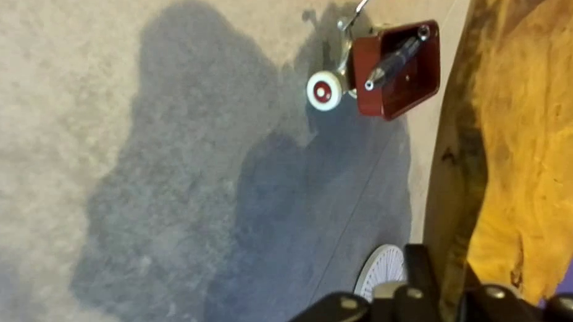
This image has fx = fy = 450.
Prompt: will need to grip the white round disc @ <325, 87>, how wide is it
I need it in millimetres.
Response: 21 millimetres

